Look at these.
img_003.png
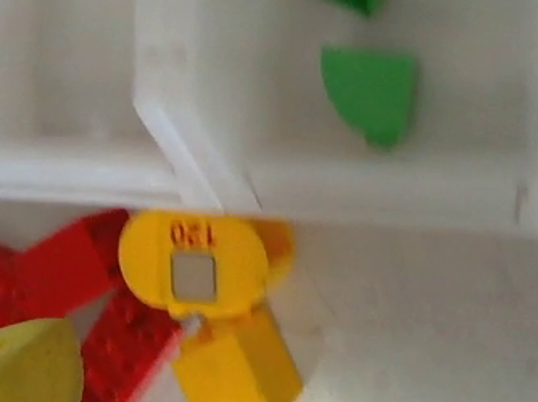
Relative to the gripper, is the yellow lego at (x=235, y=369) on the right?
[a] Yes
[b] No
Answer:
b
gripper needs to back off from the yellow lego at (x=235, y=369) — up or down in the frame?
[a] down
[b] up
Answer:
b
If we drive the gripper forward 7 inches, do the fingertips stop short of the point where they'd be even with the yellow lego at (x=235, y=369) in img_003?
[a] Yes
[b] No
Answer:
b
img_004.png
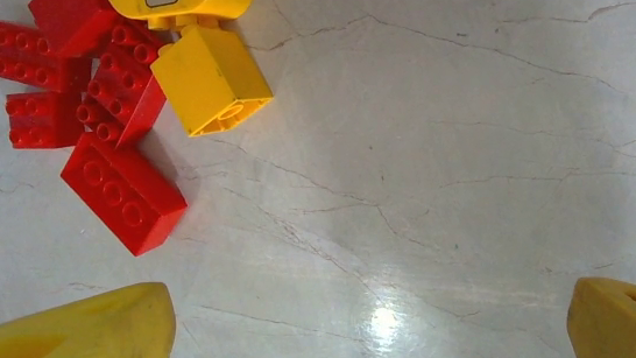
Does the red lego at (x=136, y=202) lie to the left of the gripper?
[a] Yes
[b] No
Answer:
a
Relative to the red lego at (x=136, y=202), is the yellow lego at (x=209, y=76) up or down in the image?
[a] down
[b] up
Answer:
b
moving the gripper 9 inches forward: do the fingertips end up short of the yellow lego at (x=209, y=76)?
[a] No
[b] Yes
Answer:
a
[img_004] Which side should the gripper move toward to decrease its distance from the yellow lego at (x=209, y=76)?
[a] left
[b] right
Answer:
a
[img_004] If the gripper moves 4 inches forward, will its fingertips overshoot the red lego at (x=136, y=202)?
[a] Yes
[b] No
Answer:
b
